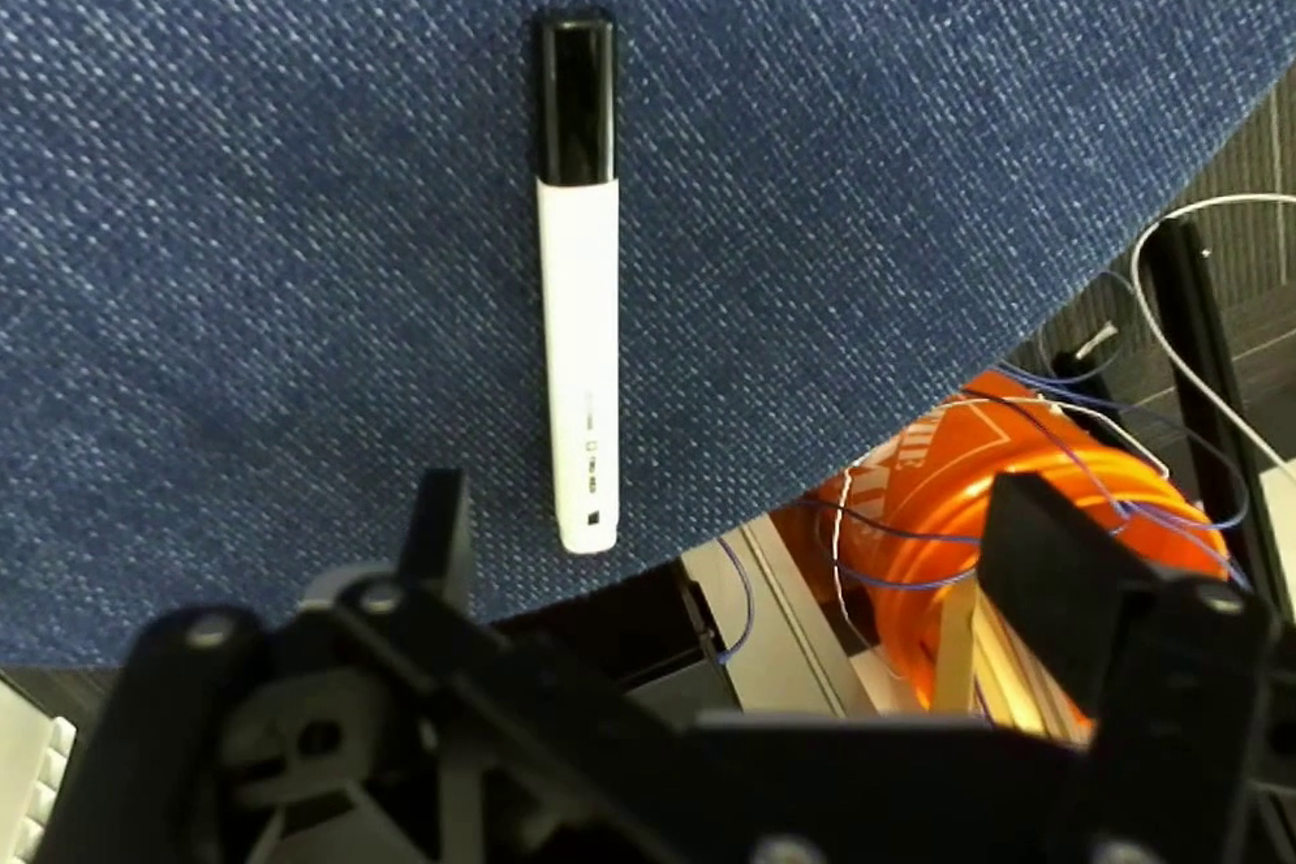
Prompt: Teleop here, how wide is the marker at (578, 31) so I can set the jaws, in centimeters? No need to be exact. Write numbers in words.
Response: two centimetres

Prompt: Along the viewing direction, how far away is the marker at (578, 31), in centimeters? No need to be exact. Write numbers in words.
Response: twenty centimetres

